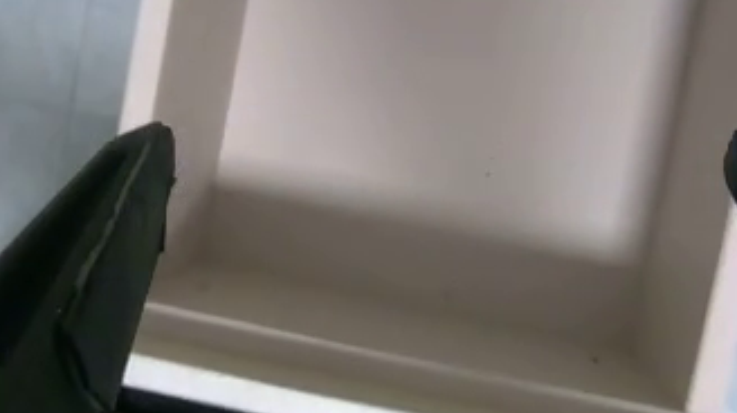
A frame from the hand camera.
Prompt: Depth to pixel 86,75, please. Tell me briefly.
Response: Roughly 932 mm.

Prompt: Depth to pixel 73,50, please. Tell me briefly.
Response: Roughly 930 mm.

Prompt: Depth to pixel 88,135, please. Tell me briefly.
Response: Roughly 945 mm.

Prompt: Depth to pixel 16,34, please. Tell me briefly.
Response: Roughly 938 mm.

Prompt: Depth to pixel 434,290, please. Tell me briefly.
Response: Roughly 542 mm.

